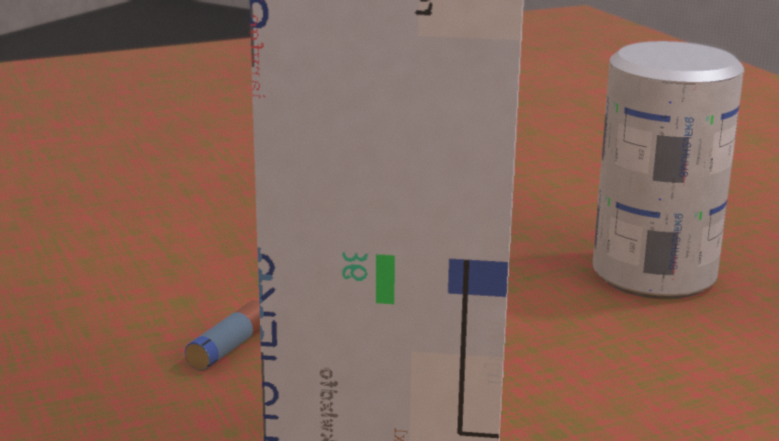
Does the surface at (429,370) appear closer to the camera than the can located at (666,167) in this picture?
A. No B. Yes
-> B
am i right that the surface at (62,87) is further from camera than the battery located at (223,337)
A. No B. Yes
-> B
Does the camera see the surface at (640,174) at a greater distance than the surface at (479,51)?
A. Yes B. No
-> A
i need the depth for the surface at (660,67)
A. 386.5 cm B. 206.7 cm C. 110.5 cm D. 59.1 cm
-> D
